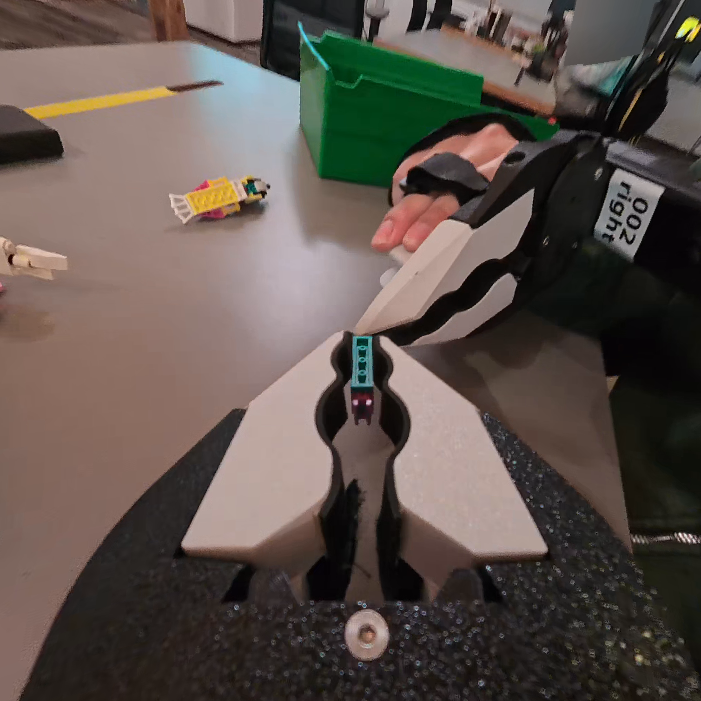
From where this photo was taken, how far away is the spot at pixel (394, 161)? Measure in inches. Leave out the unit.
17.7
From this vantage point, how far off is the spot at pixel (185, 429)? Measure in inches. Leave out the unit.
7.6
For the spot at pixel (617, 323) and the spot at pixel (631, 523), whose distance to the camera is larger?
spot at pixel (617, 323)
